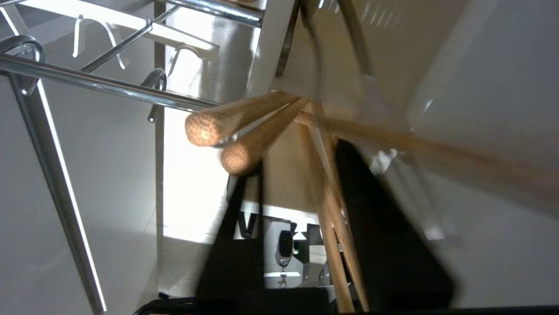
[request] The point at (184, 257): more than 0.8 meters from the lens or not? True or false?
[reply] True
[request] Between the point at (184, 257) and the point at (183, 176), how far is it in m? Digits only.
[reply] 0.52
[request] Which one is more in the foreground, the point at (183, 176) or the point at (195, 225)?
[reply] point at (183, 176)
